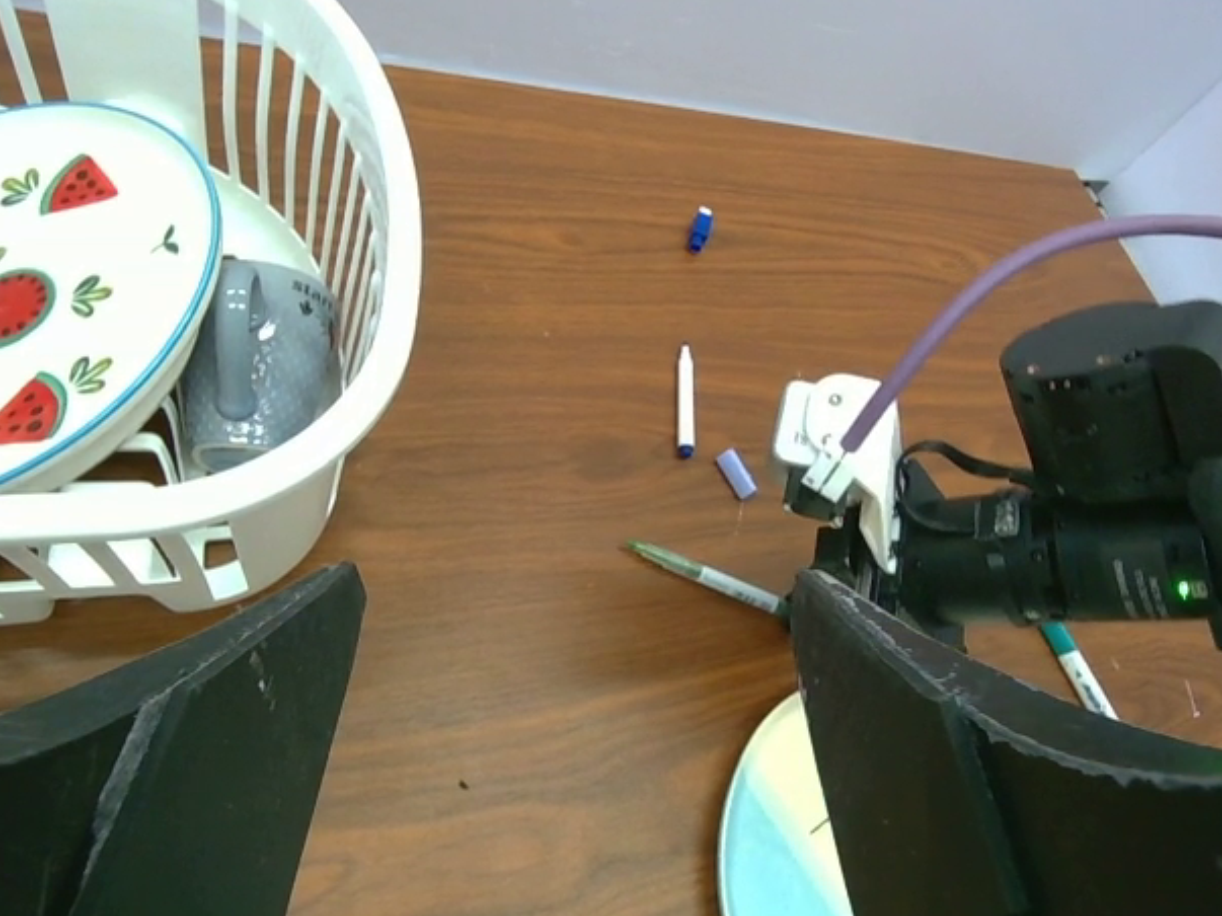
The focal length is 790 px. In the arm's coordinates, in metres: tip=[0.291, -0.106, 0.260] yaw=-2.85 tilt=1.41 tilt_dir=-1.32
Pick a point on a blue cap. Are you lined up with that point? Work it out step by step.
Blue cap: pixel (732, 467)
Where the gripper would land if lowered vertically: (428, 797)
Offset right in the image ≈ 0.157 m
Offset up in the image ≈ 0.194 m
Image right, in the arm's axes = (cos(yaw), sin(yaw)) = (cos(-2.85), sin(-2.85)) = (-0.958, -0.287)
Image up, in the arm's axes = (-sin(yaw), cos(yaw)) = (0.287, -0.958)
Move = offset right × image right + offset up × image up = 0.157 × (-0.958, -0.287) + 0.194 × (0.287, -0.958) = (-0.095, -0.231) m
Goal = tip + move = (0.291, -0.106) + (-0.095, -0.231) = (0.196, -0.337) m
Length of the move = √((-0.095)² + (-0.231)²) = 0.250 m
Lined up (within 0.02 m)? 0.250 ≥ 0.02, so no
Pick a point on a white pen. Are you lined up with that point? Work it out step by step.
White pen: pixel (688, 355)
Where the gripper would land if lowered vertically: (428, 797)
Offset right in the image ≈ 0.131 m
Offset up in the image ≈ 0.274 m
Image right, in the arm's axes = (cos(yaw), sin(yaw)) = (cos(-2.85), sin(-2.85)) = (-0.958, -0.287)
Image up, in the arm's axes = (-sin(yaw), cos(yaw)) = (0.287, -0.958)
Move = offset right × image right + offset up × image up = 0.131 × (-0.958, -0.287) + 0.274 × (0.287, -0.958) = (-0.047, -0.300) m
Goal = tip + move = (0.291, -0.106) + (-0.047, -0.300) = (0.244, -0.406) m
Length of the move = √((-0.047)² + (-0.300)²) = 0.304 m
Lined up (within 0.02 m)? 0.304 ≥ 0.02, so no
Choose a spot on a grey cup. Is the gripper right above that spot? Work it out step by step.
Grey cup: pixel (260, 379)
Where the gripper would land if lowered vertically: (428, 797)
Offset right in the image ≈ -0.102 m
Offset up in the image ≈ 0.158 m
Image right, in the arm's axes = (cos(yaw), sin(yaw)) = (cos(-2.85), sin(-2.85)) = (-0.958, -0.287)
Image up, in the arm's axes = (-sin(yaw), cos(yaw)) = (0.287, -0.958)
Move = offset right × image right + offset up × image up = -0.102 × (-0.958, -0.287) + 0.158 × (0.287, -0.958) = (0.143, -0.122) m
Goal = tip + move = (0.291, -0.106) + (0.143, -0.122) = (0.434, -0.228) m
Length of the move = √(0.143² + (-0.122)²) = 0.188 m
Lined up (within 0.02 m)? 0.188 ≥ 0.02, so no
